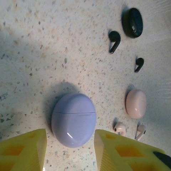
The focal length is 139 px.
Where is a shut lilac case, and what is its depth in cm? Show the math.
Location: (73, 119)
Opposite edges: (73, 93), (73, 147)
Apparent size = 147 - 93 = 54 px
Physical size: about 4.7 cm
Distance = focal length * physical size / apparent size = 139 * 4.7 / 54 = 12.1 cm
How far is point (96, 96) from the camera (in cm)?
17.3
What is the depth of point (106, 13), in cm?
19.6
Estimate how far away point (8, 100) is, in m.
0.098
